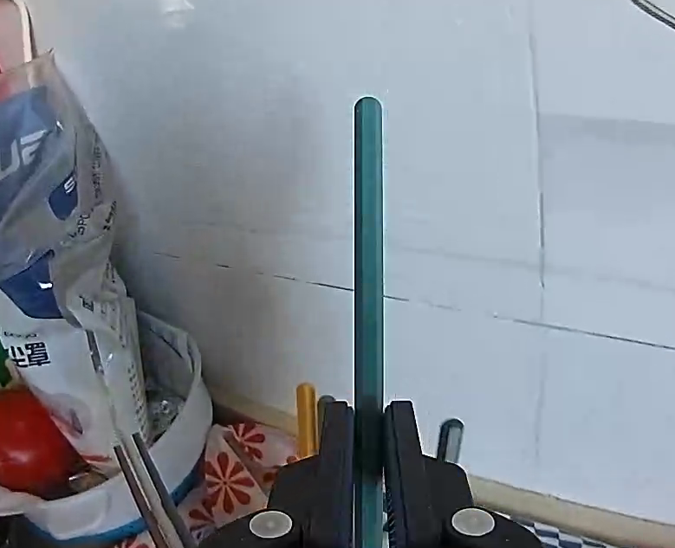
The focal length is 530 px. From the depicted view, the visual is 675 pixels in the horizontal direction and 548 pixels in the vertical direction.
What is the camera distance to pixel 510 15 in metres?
0.16

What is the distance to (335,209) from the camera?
25.5cm

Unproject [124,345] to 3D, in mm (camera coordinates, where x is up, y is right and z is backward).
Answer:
(-39, -119, -280)

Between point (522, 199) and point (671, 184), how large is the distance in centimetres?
5.9

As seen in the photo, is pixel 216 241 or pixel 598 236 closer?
pixel 598 236

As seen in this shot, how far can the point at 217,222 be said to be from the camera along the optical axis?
313mm

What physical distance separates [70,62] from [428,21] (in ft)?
0.84

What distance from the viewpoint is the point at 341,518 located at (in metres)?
0.08

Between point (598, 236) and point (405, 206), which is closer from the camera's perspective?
point (598, 236)

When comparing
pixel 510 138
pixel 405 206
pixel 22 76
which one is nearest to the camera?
pixel 510 138

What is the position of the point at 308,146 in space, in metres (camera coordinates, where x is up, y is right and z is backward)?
(0.059, -0.013, -0.243)

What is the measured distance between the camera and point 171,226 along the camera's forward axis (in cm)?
34.3

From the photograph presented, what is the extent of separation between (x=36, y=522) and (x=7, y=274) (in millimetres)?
177

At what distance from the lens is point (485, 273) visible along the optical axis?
8.90 inches

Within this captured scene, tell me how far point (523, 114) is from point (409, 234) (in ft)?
0.26

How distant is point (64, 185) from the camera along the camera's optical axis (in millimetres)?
262

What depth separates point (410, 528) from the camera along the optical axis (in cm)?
7.6

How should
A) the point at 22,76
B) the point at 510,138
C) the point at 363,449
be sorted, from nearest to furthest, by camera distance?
the point at 363,449, the point at 510,138, the point at 22,76

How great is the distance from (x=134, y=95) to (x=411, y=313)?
0.20 m

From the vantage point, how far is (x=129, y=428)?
29.3cm

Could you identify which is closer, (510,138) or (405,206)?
(510,138)

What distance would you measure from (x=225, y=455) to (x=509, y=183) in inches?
10.25

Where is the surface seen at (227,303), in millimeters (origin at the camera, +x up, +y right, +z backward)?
(-20, -74, -354)
